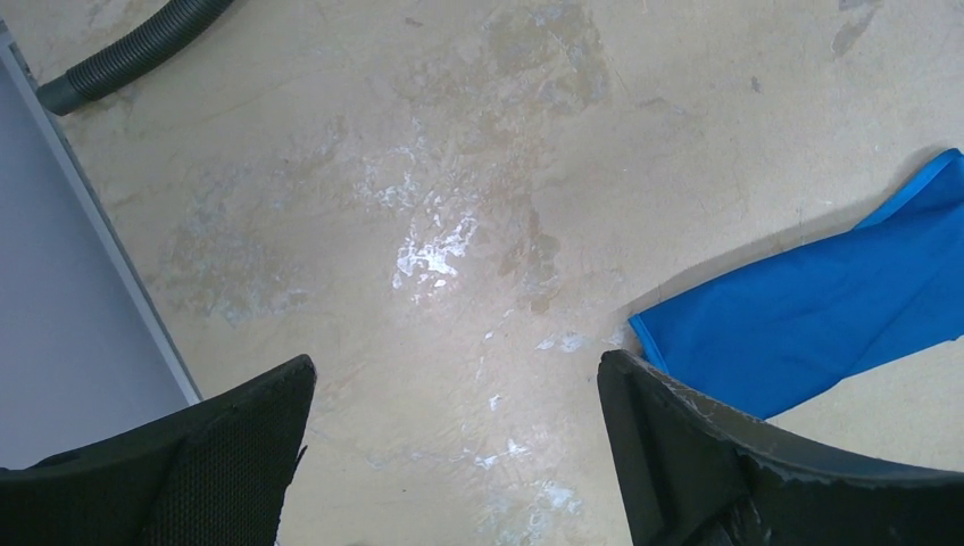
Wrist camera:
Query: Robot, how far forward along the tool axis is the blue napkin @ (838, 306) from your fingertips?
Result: approx. 11.3 cm
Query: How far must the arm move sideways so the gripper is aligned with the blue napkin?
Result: right by 23.1 cm
